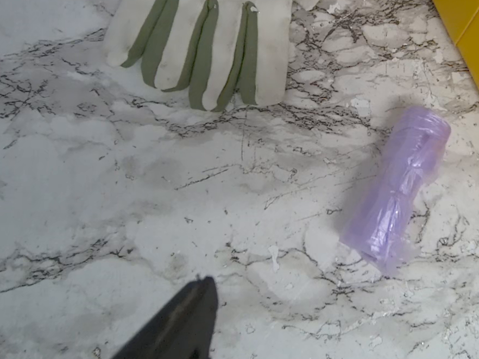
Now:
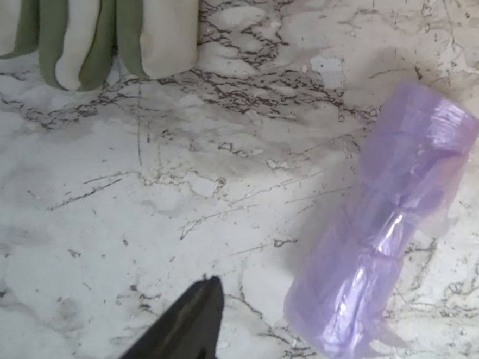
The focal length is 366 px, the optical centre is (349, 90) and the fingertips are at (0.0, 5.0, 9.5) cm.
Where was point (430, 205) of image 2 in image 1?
[428, 168]
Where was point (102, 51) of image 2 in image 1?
[230, 89]
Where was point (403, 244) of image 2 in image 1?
[413, 194]
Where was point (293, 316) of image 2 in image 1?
[349, 236]
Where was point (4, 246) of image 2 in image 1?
[137, 215]
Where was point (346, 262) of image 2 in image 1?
[383, 195]
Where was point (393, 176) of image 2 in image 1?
[406, 150]
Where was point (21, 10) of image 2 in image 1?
[184, 64]
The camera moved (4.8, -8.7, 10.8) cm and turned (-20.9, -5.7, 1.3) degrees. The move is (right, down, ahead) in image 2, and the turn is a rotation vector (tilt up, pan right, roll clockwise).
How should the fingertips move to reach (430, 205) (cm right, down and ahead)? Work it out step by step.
Same point in image 1: (428, 168)
Lens distortion: small
Without the rotation = (428, 168) rotated by (20.9, 5.7, -1.3) degrees = (467, 31)
Shift in y = 31 − 205 = -174 px
Pixels from centre = 31 − 90 = -59 px
Depth = (focal length × move down − pixels from centre × move ahead) / shift = (366 × (-8.7) − (-59) × 10.8) / (-174) = (-3184.2 − (-637.2)) / (-174) = -2547 / (-174) = 14.6 cm
Right of the camera ≈ 3.3 cm
Down from the camera ≈ 4.3 cm
Offset = (right, down, depth) − fingertips = (3.3, 4.3, 14.6) − (0.0, 5.0, 9.5) = (3.3, -0.7, 5.1) cm
Between the fingers? no
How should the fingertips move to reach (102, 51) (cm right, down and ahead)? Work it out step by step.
Same point in image 1: (230, 89)
Lens distortion: small
Without the rotation = (230, 89) rotated by (20.9, 5.7, -1.3) degrees = (261, -46)
Shift in x = 261 − 102 = 159 px
Pixels from centre = 261 − 349 = -88 px
Depth = (focal length × move right − pixels from centre × move ahead) / shift = (366 × 4.8 − (-88) × 10.8) / 159 = (1756.8 − (-950.4)) / 159 = 2707.2 / 159 = 17.0 cm
Right of the camera = (x − centre x) × depth / focal length = (102 − 349) × 17.0 / 366 = -11.5 cm
Down from the camera = (y − centre y) × depth / focal length = (51 − 90) × 17.0 / 366 = -1.8 cm
Offset = (right, down, depth) − fingertips = (-11.5, -1.8, 17.0) − (0.0, 5.0, 9.5) = (-11.5, -6.8, 7.5) cm
Between the fingers? no
